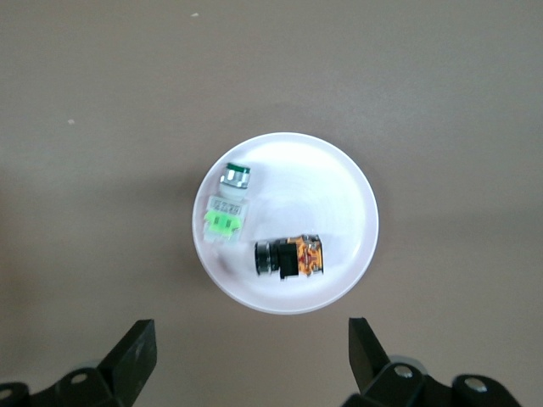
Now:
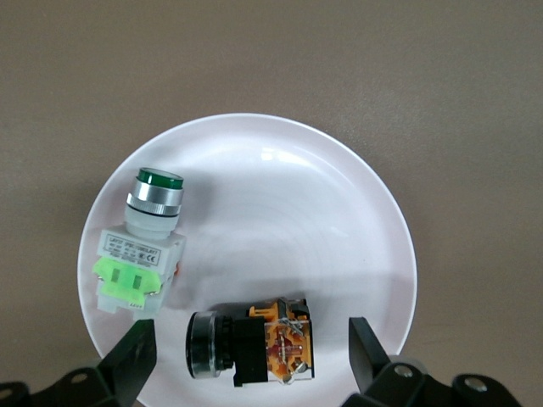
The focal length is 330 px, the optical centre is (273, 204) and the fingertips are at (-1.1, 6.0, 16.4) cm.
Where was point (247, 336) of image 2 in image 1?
[287, 251]
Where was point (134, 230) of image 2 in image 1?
[226, 195]
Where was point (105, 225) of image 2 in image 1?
[207, 194]
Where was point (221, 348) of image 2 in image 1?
[274, 259]
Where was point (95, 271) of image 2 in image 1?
[205, 218]
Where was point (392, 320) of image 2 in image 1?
[365, 245]
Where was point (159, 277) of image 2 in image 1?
[240, 220]
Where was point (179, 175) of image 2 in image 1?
[247, 166]
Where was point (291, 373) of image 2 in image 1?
[311, 270]
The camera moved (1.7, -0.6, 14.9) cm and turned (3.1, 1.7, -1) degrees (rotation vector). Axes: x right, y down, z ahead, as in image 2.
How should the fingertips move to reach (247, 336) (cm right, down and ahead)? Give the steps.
In image 1: (287, 251)
Lens distortion: small
Corrected for the turn = (287, 251) rotated by (-3.1, -1.7, 1) degrees = (276, 269)
Shift in y = 269 - 336 = -67 px
Pixels from centre = 269 - 204 = 65 px
Depth = (focal length * move down - pixels from centre * move ahead) / shift = (330 * (-0.6) - 65 * 14.9) / (-67) = (-198 - 968.5) / (-67) = -1166.5 / (-67) = 17.4 cm
Right of the camera = (x - centre x) * depth / focal length = (247 - 273) * 17.4 / 330 = -1.4 cm
Down from the camera = (y - centre y) * depth / focal length = (336 - 204) * 17.4 / 330 = 7.0 cm
From the fingertips = (right, down, depth) - fingertips = (-1.4, 7.0, 17.4) - (-1.1, 6.0, 16.4) = (-0.3, 1.0, 1.0) cm
Between the fingers? maybe
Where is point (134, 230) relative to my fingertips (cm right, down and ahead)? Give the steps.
In image 1: (226, 195)
Lens distortion: small
Corrected for the turn = (226, 195) rotated by (-3.1, -1.7, 1) degrees = (216, 212)
Shift in x = 216 - 134 = 82 px
Pixels from centre = 216 - 273 = -57 px
Depth = (focal length * move right - pixels from centre * move ahead) / shift = (330 * 1.7 - (-57) * 14.9) / 82 = (561 - (-849.3)) / 82 = 1410.3 / 82 = 17.2 cm
Right of the camera = (x - centre x) * depth / focal length = (134 - 273) * 17.2 / 330 = -7.2 cm
Down from the camera = (y - centre y) * depth / focal length = (230 - 204) * 17.2 / 330 = 1.4 cm
From the fingertips = (right, down, depth) - fingertips = (-7.2, 1.4, 17.2) - (-1.1, 6.0, 16.4) = (-6.1, -4.6, 0.8) cm
Between the fingers? no
